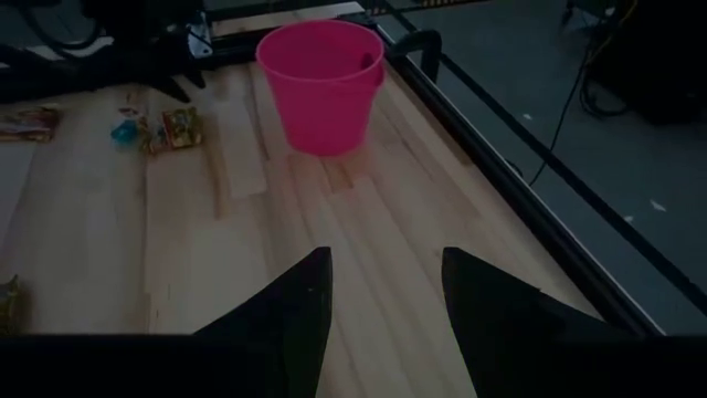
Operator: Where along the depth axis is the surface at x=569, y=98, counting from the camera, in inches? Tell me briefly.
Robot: The distance from the camera to the surface at x=569, y=98 is 79.5 inches.
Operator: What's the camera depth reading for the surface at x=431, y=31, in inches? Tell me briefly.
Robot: Looking through the camera, the surface at x=431, y=31 is about 23.2 inches away.
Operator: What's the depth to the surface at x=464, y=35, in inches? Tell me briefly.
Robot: The distance between the lens and the surface at x=464, y=35 is 100.9 inches.
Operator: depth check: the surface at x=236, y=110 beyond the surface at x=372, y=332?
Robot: Yes
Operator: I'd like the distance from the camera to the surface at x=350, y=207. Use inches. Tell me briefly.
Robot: The surface at x=350, y=207 has a depth from the camera of 15.8 inches.
